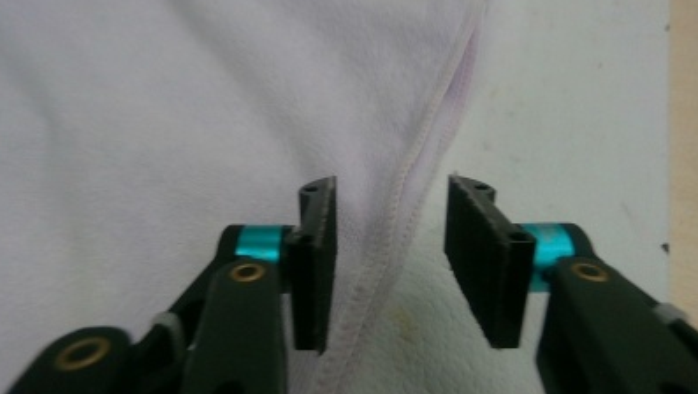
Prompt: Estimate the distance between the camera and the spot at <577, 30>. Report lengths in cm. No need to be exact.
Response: Roughly 18 centimetres.

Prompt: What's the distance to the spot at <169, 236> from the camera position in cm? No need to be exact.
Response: Roughly 13 centimetres.

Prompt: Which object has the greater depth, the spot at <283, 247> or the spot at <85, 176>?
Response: The spot at <85, 176>.

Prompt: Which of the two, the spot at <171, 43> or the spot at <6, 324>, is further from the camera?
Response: The spot at <171, 43>.

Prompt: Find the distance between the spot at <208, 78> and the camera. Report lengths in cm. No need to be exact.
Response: Roughly 17 centimetres.

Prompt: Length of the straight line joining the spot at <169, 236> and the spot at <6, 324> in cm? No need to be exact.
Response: Roughly 5 centimetres.

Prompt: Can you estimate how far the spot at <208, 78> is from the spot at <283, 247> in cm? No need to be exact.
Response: Roughly 12 centimetres.

